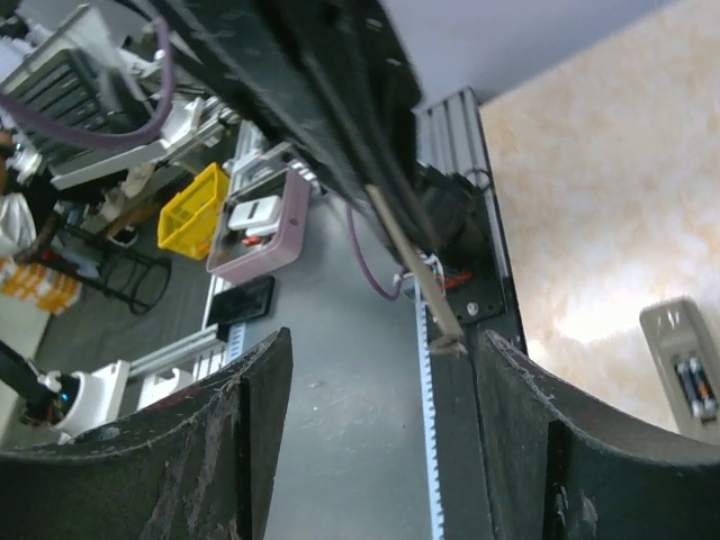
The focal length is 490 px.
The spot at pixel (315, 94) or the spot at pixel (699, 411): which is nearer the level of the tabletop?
the spot at pixel (699, 411)

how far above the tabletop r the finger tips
37.2 cm

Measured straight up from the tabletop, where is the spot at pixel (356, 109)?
40.3 cm

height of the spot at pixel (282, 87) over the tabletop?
41.9 cm

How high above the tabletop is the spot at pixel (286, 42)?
42.5 cm

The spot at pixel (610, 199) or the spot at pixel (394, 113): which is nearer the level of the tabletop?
the spot at pixel (610, 199)

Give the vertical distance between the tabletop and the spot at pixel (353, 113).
40.4 cm

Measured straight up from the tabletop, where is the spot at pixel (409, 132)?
36.5 cm

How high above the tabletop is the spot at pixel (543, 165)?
0.0 cm

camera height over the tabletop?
48.5 cm

